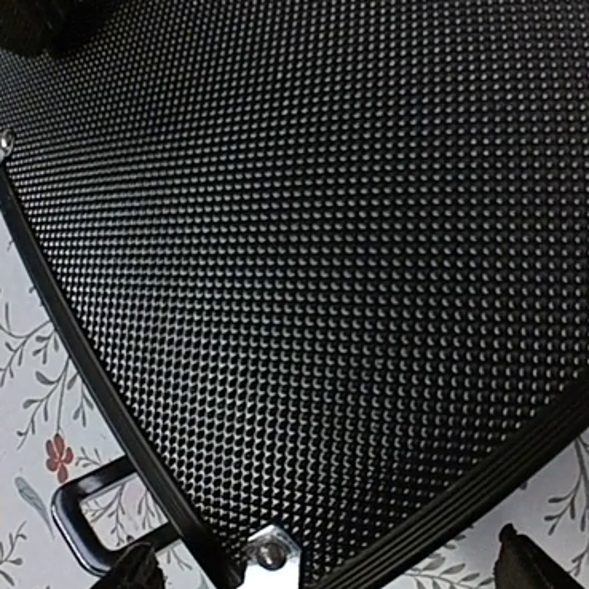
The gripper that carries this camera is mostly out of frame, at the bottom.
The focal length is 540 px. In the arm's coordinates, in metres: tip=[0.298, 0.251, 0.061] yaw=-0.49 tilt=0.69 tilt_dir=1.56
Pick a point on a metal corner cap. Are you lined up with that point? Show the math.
Metal corner cap: at (265, 581)
Going straight down, the gripper lands at: (330, 569)
Gap right in the image ~ -0.009 m
Gap up in the image ~ -0.002 m
Image right, in the arm's axes = (cos(yaw), sin(yaw)) = (cos(-0.49), sin(-0.49)) = (0.882, -0.471)
Image up, in the arm's axes = (-sin(yaw), cos(yaw)) = (0.471, 0.882)
Move = gap right * image right + gap up * image up = -0.009 * (0.882, -0.471) + (-0.002) * (0.471, 0.882) = (-0.009, 0.002) m
Goal = tip + move = (0.298, 0.251) + (-0.009, 0.002) = (0.289, 0.253) m
Length of the move = sqrt((-0.009)**2 + 0.002**2) = 0.009 m
Lined up (within 0.02 m)? 0.009 < 0.02, so yes
